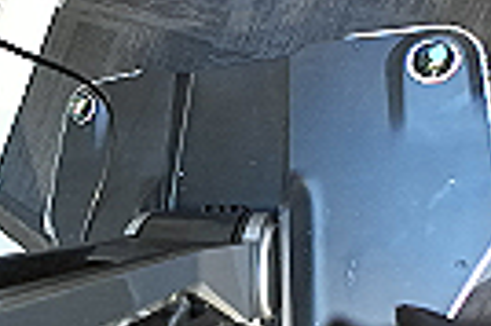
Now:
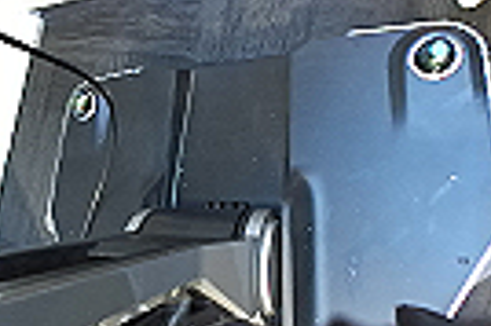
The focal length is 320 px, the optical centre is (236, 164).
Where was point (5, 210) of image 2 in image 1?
[9, 163]
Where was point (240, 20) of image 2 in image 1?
[270, 12]
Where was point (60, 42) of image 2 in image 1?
[84, 3]
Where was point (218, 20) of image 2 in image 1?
[247, 8]
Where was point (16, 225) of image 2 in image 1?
[19, 179]
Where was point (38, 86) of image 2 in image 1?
[57, 45]
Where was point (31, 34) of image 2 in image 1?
out of view
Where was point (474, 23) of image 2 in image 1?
out of view
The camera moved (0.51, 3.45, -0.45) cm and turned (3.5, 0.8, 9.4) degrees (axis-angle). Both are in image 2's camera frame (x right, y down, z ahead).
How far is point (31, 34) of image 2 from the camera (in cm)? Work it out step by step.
Same point in image 1: out of view, so can't triangulate
Depth ≈ 97.1 cm
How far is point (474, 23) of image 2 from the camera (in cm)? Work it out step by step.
Same point in image 1: out of view, so can't triangulate
Depth ≈ 64.0 cm
